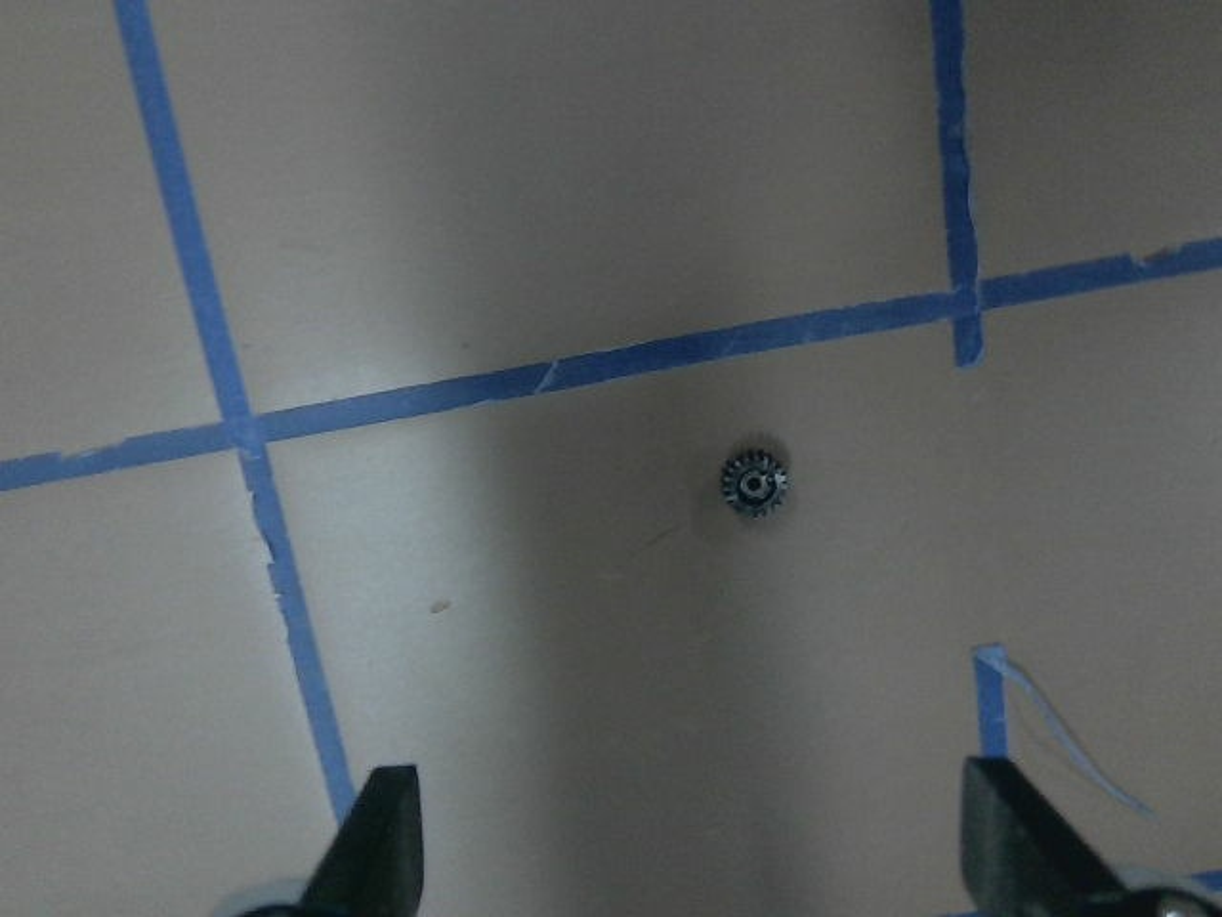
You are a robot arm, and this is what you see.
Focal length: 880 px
Question: Need depth of the small black toothed bearing gear from the camera.
Answer: The camera is 11.3 inches from the small black toothed bearing gear.

Question: Compared to 2 inches, is the small black toothed bearing gear wider? Return a boolean.
Answer: false

